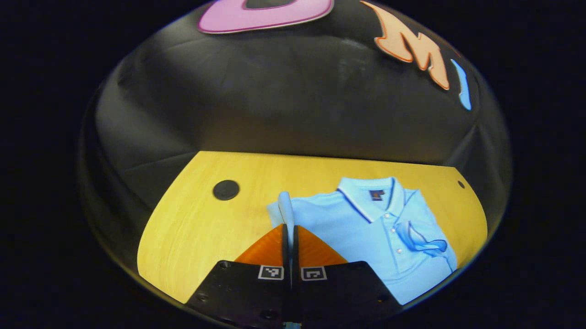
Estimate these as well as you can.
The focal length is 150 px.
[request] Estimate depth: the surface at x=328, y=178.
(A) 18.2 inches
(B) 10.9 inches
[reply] B
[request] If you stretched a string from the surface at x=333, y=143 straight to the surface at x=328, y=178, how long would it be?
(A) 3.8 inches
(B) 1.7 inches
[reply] A
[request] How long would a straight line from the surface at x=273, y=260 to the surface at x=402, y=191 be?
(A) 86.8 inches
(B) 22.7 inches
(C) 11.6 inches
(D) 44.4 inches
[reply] C
